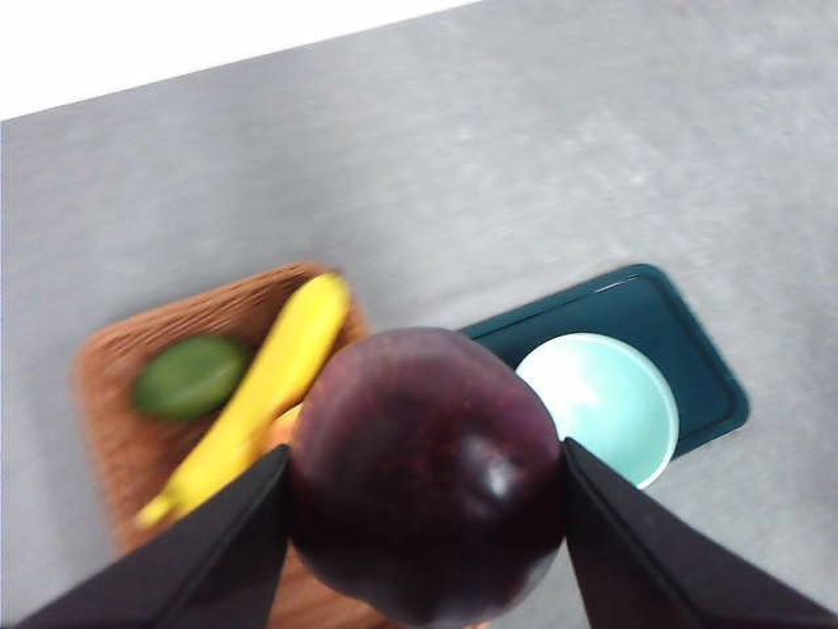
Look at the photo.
(1) If something is placed just left of the plum in the picture, is it on the side of the plum that faces the green fruit at (189,375)?
Solution: Yes
(2) Left or right: which direction should I push the green fruit at (189,375) to close its gap with the photo's centre line?
Solution: Right
(3) Someone directly behind the camera, looking where it looks, wants to face the wicker basket at (113,392). Should they turn left or right?
Solution: Left
